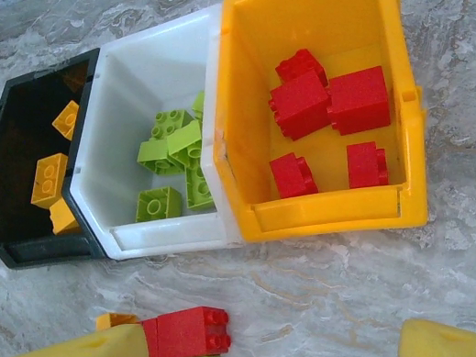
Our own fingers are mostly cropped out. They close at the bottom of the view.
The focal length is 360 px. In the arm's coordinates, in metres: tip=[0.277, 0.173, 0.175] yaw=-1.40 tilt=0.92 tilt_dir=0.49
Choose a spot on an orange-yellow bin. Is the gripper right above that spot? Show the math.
Orange-yellow bin: pixel (323, 212)
Going straight down, the gripper lands at: (367, 350)
Error right in the image ≈ -0.011 m
Error up in the image ≈ 0.081 m
Image right, in the arm's axes = (cos(yaw), sin(yaw)) = (cos(-1.40), sin(-1.40)) = (0.170, -0.985)
Image up, in the arm's axes = (-sin(yaw), cos(yaw)) = (0.985, 0.170)
Move = error right · image right + error up · image up = -0.011 · (0.170, -0.985) + 0.081 · (0.985, 0.170) = (0.078, 0.025) m
New position = tip + move = (0.277, 0.173) + (0.078, 0.025) = (0.355, 0.198) m
Length of the move = √(0.078² + 0.025²) = 0.082 m
Lined up (within 0.02 m)? 0.082 ≥ 0.02, so no
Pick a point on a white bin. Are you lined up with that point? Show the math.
White bin: pixel (148, 75)
Going straight down, the gripper lands at: (367, 350)
Error right in the image ≈ -0.163 m
Error up in the image ≈ 0.242 m
Image right, in the arm's axes = (cos(yaw), sin(yaw)) = (cos(-1.40), sin(-1.40)) = (0.170, -0.985)
Image up, in the arm's axes = (-sin(yaw), cos(yaw)) = (0.985, 0.170)
Move = error right · image right + error up · image up = -0.163 · (0.170, -0.985) + 0.242 · (0.985, 0.170) = (0.211, 0.202) m
New position = tip + move = (0.277, 0.173) + (0.211, 0.202) = (0.488, 0.375) m
Length of the move = √(0.211² + 0.202²) = 0.292 m
Lined up (within 0.02 m)? 0.292 ≥ 0.02, so no
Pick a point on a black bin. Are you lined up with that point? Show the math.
Black bin: pixel (21, 223)
Going straight down, the gripper lands at: (367, 350)
Error right in the image ≈ -0.301 m
Error up in the image ≈ 0.119 m
Image right, in the arm's axes = (cos(yaw), sin(yaw)) = (cos(-1.40), sin(-1.40)) = (0.170, -0.985)
Image up, in the arm's axes = (-sin(yaw), cos(yaw)) = (0.985, 0.170)
Move = error right · image right + error up · image up = -0.301 · (0.170, -0.985) + 0.119 · (0.985, 0.170) = (0.066, 0.317) m
New position = tip + move = (0.277, 0.173) + (0.066, 0.317) = (0.343, 0.490) m
Length of the move = √(0.066² + 0.317²) = 0.324 m
Lined up (within 0.02 m)? 0.324 ≥ 0.02, so no
